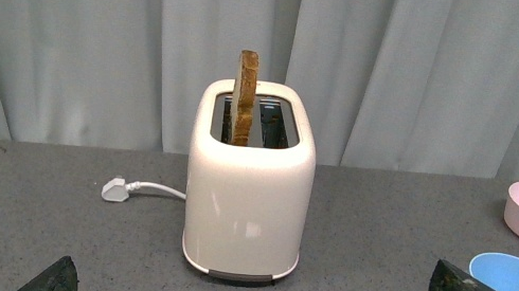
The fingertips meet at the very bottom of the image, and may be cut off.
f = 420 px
Compared with the fingertips, the blue cup at 509,274 sits off to the side by twenty-eight centimetres right.
The blue cup at 509,274 lies ahead of the gripper tips, along the gripper axis, by twenty-three centimetres.
